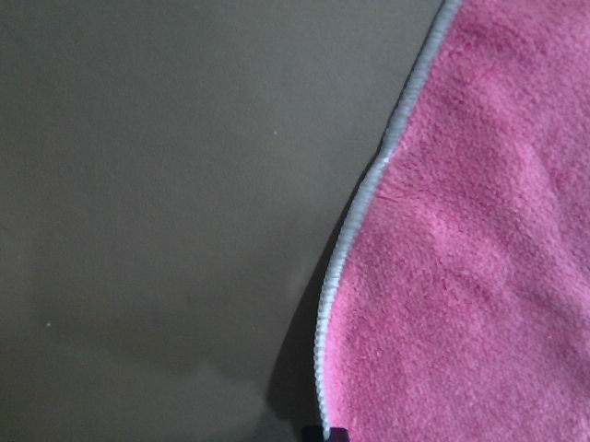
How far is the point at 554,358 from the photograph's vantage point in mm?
181

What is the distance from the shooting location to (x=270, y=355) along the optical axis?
0.561ft

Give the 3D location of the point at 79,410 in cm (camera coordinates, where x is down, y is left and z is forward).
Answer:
(7.2, 8.3, 16.5)

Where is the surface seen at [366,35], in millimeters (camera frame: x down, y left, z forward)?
(-73, -28, 166)

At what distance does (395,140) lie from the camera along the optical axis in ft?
0.56

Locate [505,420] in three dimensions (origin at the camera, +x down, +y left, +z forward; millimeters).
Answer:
(83, -89, 181)

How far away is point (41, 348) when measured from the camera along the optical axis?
0.16 metres

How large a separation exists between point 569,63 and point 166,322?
0.623 feet

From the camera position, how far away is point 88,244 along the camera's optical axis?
6.33 inches

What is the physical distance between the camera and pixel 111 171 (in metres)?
0.16

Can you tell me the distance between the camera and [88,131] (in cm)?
15.8

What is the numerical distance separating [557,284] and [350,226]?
0.09 metres

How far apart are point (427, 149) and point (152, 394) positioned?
144mm

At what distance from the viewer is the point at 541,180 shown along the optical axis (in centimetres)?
17.3

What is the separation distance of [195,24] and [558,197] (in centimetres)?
15.9

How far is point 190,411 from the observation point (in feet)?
0.56

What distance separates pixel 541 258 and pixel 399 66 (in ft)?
0.32

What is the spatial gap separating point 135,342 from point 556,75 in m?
0.20
